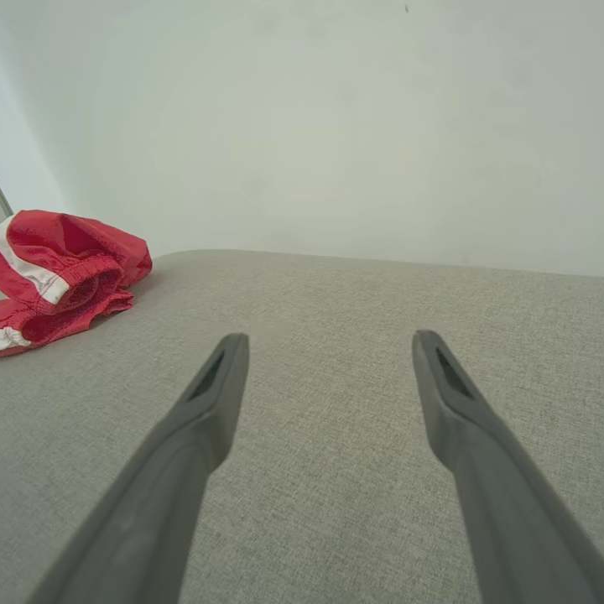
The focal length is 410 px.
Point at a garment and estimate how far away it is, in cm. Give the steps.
Location: (63, 262)
Opposite edges: (17, 213), (63, 336)
Size in pixels = √((63 − 17)² + (336 − 213)²) = 131 px
Actual size ≈ 12.3 cm
Depth = focal length × actual size ÷ size in pixels = 410 × 12.3 ÷ 131 = 38.5 cm
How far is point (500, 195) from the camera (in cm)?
51.8
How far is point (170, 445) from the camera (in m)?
0.072
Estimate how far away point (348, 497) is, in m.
0.195
